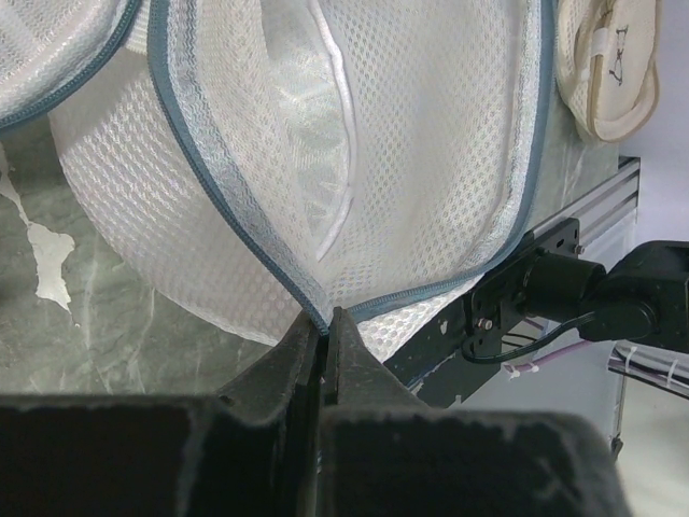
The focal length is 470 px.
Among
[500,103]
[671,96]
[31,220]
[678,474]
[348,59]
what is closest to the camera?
[500,103]

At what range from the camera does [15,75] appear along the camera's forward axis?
147mm

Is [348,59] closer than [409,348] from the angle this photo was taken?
Yes

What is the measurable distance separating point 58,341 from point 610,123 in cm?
49.7

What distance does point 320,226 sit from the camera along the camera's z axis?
245mm

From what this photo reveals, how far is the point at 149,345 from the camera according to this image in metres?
0.229

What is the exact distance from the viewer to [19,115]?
5.95 inches

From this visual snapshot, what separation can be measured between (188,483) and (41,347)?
206 millimetres

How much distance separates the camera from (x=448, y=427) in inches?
1.30

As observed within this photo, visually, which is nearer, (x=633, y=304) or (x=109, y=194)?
(x=109, y=194)

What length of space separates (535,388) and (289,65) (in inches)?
18.12

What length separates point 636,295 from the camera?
1.182ft

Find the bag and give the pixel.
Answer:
(410, 162)

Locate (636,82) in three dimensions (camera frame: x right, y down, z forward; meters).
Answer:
(0.311, -0.187, 0.488)

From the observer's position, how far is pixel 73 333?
20.5 cm

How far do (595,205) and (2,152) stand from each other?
0.563m

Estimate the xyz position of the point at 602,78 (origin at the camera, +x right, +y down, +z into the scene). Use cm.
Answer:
(23.2, -16.2, 41.2)

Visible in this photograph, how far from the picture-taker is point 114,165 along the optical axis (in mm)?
161
